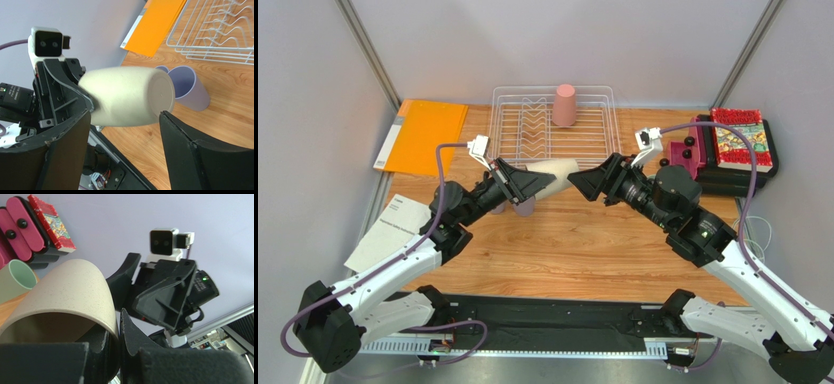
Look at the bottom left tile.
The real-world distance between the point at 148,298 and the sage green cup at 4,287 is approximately 38 centimeters.
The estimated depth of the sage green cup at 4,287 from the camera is 40 centimeters.
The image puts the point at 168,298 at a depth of 22 centimeters.
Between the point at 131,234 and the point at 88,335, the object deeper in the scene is the point at 131,234.
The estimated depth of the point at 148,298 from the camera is 18 centimeters.
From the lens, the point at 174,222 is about 70 centimeters away.
